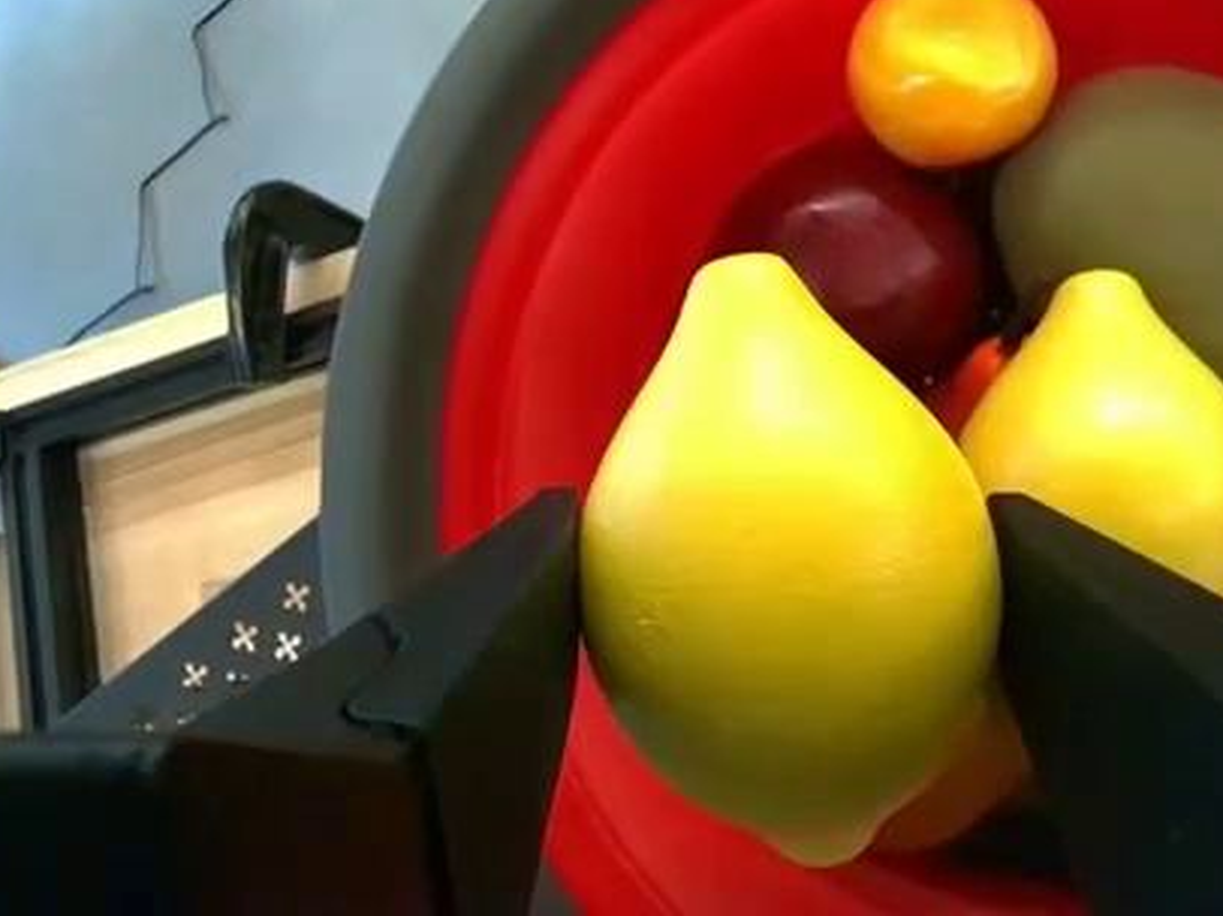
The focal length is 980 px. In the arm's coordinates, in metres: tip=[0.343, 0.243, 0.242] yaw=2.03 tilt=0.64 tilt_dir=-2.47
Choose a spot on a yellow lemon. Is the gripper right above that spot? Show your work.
Yellow lemon: at (793, 555)
Going straight down, the gripper lands at: (779, 552)
Error right in the picture ≈ 0.003 m
Error up in the picture ≈ -0.004 m
Picture right, in the arm's axes = (cos(yaw), sin(yaw)) = (cos(2.03), sin(2.03)) = (-0.443, 0.896)
Picture up, in the arm's axes = (-sin(yaw), cos(yaw)) = (-0.896, -0.443)
Move = error right * picture right + error up * picture up = 0.003 * (-0.443, 0.896) + (-0.004) * (-0.896, -0.443) = (0.002, 0.004) m
Goal = tip + move = (0.343, 0.243) + (0.002, 0.004) = (0.345, 0.247) m
Distance to move = sqrt(0.002^2 + 0.004^2) = 0.004 m
Lined up (within 0.02 m)? 0.004 < 0.02, so yes
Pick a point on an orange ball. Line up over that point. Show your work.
Orange ball: at (953, 61)
Going straight down, the gripper lands at: (779, 552)
Error right in the picture ≈ 0.027 m
Error up in the picture ≈ 0.074 m
Picture right, in the arm's axes = (cos(yaw), sin(yaw)) = (cos(2.03), sin(2.03)) = (-0.443, 0.896)
Picture up, in the arm's axes = (-sin(yaw), cos(yaw)) = (-0.896, -0.443)
Move = error right * picture right + error up * picture up = 0.027 * (-0.443, 0.896) + 0.074 * (-0.896, -0.443) = (-0.078, -0.009) m
Goal = tip + move = (0.343, 0.243) + (-0.078, -0.009) = (0.265, 0.234) m
Distance to move = sqrt((-0.078)^2 + (-0.009)^2) = 0.079 m
Lined up already (within 0.02 m)? 0.079 >= 0.02, so no
